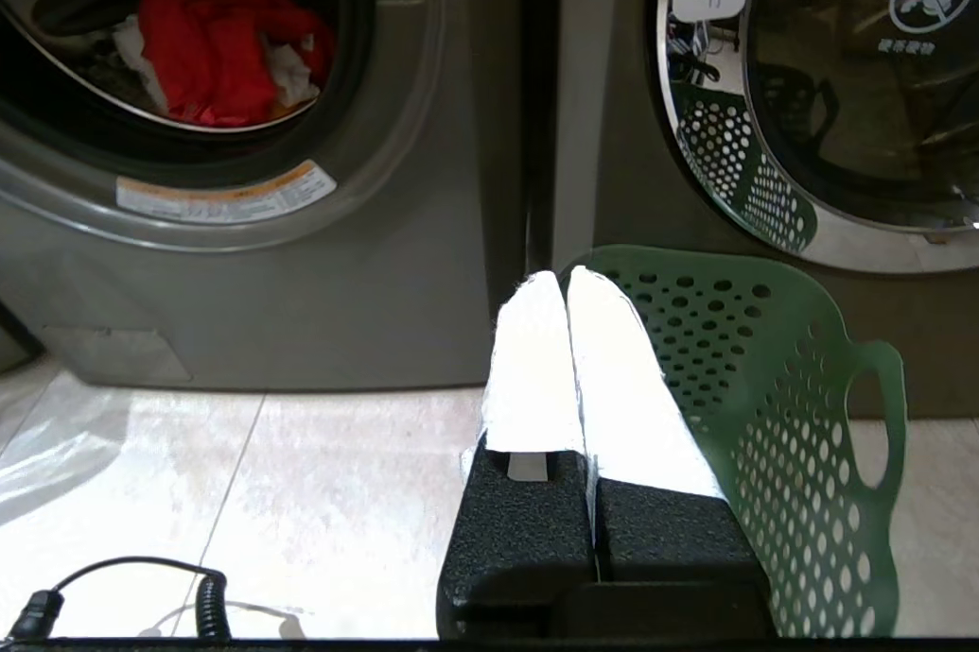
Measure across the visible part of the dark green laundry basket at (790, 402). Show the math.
True size ≈ 34.0 cm
Edges: (711, 254), (898, 604)
Apparent size = √((898 - 711)² + (604 - 254)²) = 397 px
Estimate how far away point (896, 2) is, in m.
0.446
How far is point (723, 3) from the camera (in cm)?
44.6
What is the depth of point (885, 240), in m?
0.585
